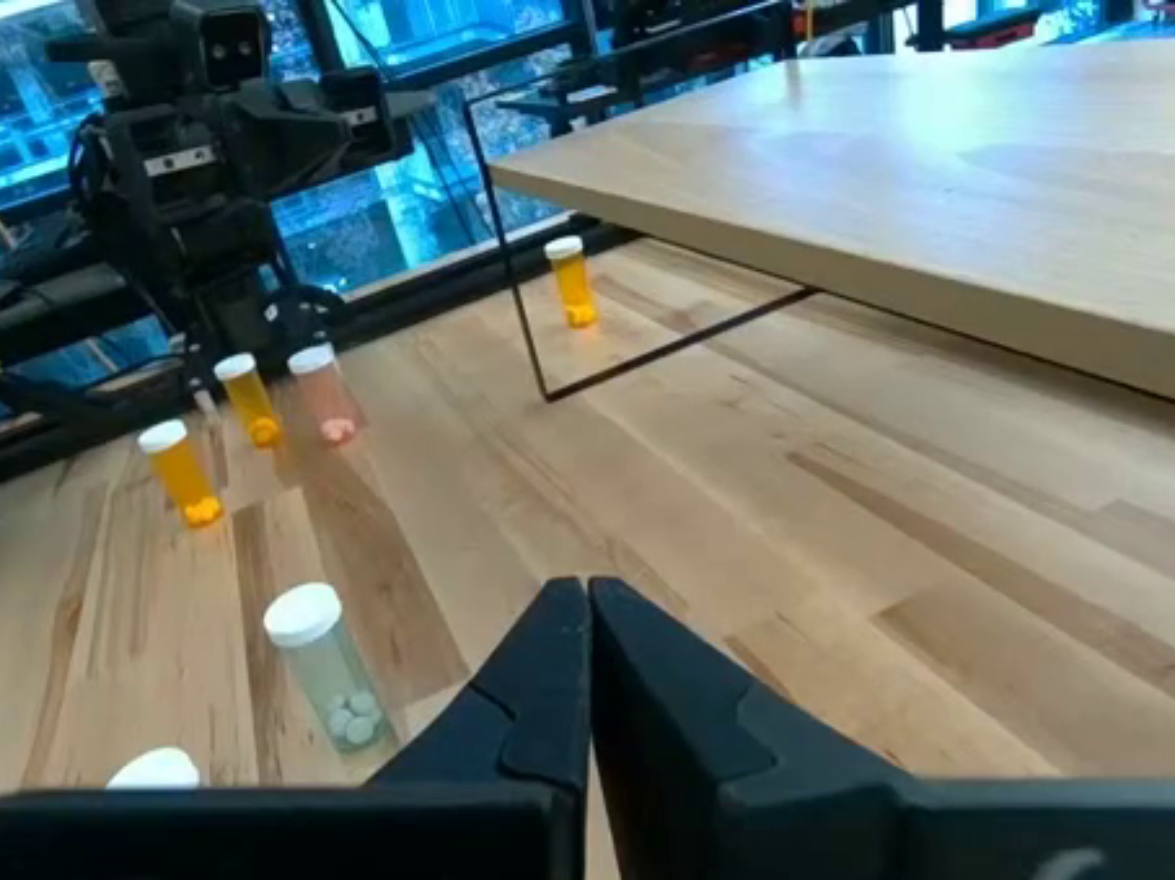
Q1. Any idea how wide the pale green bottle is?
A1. I'd say 22 millimeters.

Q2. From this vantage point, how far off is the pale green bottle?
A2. The camera is 288 millimeters from the pale green bottle.

